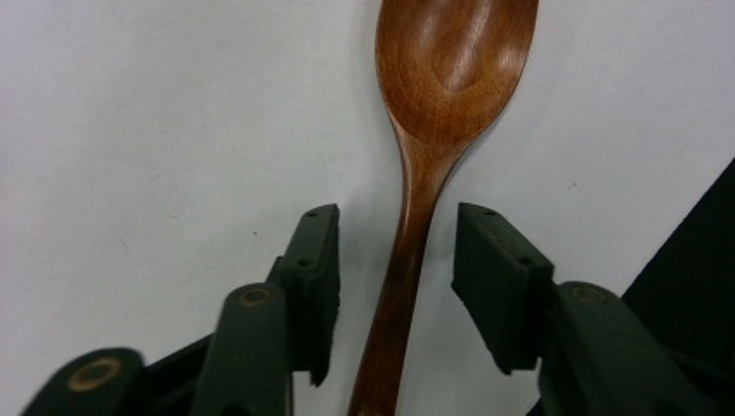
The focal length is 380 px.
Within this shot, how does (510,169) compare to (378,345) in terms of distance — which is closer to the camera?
(378,345)

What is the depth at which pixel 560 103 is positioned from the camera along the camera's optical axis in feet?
0.376

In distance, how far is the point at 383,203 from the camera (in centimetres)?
11.7

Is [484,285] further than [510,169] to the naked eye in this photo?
No

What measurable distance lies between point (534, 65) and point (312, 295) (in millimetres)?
96

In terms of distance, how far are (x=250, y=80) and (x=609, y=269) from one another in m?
0.127

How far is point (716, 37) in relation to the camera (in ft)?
0.369

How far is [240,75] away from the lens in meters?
0.113

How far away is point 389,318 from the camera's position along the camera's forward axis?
0.094 metres

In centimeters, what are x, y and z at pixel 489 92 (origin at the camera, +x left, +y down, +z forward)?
(-3.0, -2.9, 9.3)

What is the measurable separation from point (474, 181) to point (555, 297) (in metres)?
0.055

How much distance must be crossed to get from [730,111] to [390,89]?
0.354 feet

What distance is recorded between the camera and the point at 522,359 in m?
0.073

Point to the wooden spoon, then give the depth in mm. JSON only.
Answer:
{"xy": [434, 130], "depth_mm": 94}

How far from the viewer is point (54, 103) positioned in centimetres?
11.3

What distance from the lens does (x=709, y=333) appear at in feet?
0.396

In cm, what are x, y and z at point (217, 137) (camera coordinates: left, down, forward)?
(4.6, -2.2, 11.5)
